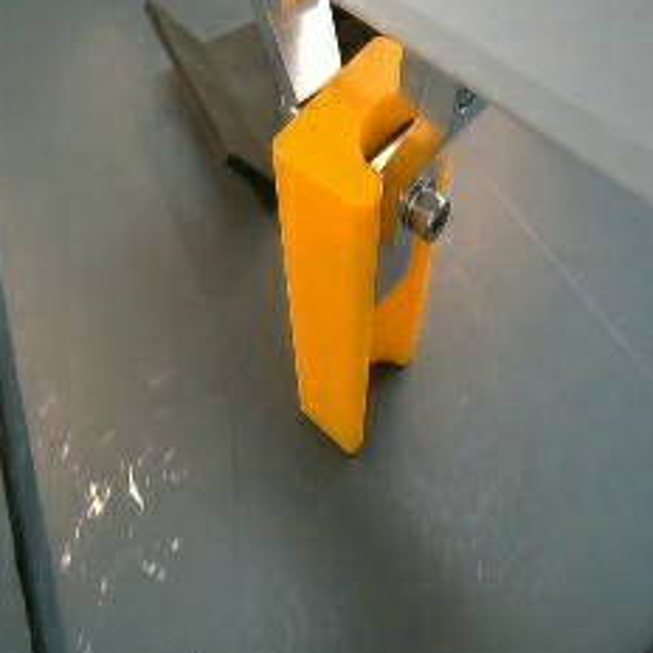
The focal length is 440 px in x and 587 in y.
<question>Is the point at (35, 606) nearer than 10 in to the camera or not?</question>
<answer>yes</answer>
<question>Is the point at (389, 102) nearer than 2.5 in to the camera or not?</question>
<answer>no</answer>
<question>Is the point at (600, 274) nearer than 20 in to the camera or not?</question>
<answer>yes</answer>
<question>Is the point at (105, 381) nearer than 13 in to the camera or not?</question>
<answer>yes</answer>
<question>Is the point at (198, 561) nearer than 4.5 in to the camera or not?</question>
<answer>no</answer>
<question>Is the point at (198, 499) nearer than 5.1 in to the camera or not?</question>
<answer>no</answer>
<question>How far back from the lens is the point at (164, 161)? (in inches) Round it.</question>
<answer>10 in</answer>
